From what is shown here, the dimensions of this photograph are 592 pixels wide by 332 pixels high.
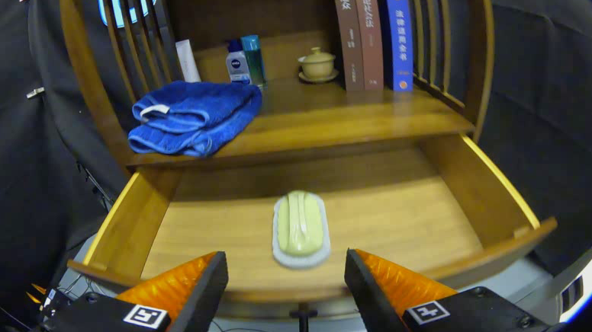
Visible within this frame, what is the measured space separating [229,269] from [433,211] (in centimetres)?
30.5

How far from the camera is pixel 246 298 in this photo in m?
0.160

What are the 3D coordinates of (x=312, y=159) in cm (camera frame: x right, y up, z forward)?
(3.0, 1.4, 46.2)

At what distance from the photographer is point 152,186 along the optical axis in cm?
36.4

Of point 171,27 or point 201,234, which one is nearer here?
point 201,234

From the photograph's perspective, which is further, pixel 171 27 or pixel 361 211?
pixel 171 27

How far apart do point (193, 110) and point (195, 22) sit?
1.152 ft

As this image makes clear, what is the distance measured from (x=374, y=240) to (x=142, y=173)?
36.3 cm

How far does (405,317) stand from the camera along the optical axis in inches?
2.68

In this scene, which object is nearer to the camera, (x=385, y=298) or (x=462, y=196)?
(x=385, y=298)

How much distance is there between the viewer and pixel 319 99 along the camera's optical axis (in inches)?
16.87

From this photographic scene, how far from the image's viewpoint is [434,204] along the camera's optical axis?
0.336m

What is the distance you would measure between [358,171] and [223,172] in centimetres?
25.1

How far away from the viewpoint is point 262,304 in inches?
6.39

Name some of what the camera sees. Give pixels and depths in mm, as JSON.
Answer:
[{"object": "white tube", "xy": [188, 62], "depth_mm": 459}, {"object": "light grey tray", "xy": [301, 260], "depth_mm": 289}, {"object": "small white-and-blue bottle", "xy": [237, 63], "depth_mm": 501}, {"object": "saucer", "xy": [320, 80], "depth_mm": 491}, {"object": "polished wooden countertop", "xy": [356, 119], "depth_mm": 348}, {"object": "folded blue towel", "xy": [194, 116], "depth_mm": 323}]

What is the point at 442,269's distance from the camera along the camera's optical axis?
0.504 feet

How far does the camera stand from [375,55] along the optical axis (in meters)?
0.390

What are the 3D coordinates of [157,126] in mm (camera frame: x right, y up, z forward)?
(-202, 64, 322)
